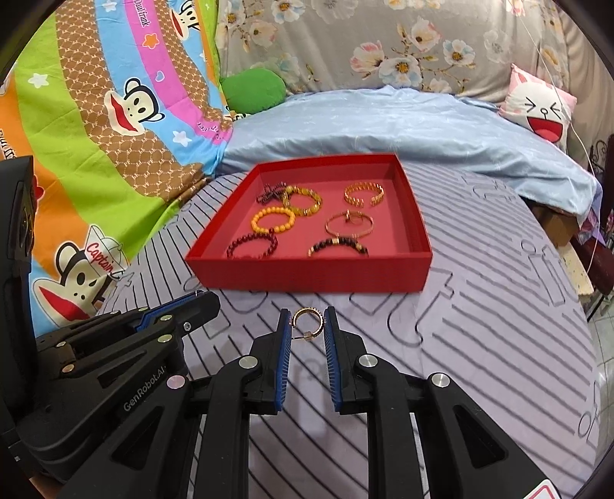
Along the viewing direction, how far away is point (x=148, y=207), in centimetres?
40.4 centimetres
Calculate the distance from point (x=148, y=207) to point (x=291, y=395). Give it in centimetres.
45.0 centimetres
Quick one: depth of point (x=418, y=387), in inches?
2.7 inches
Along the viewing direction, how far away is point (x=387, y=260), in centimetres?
18.2 centimetres
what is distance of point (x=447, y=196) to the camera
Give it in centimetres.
31.3 centimetres
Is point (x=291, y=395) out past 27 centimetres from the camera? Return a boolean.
false
